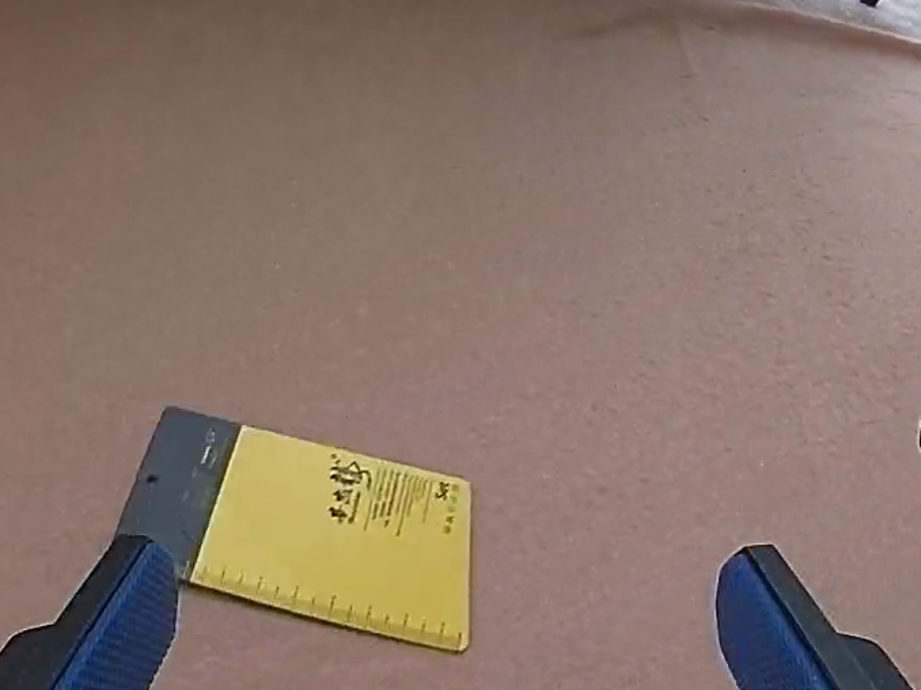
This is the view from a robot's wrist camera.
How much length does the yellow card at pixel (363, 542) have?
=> Approximately 2.9 inches
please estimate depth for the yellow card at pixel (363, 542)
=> Approximately 9.0 inches
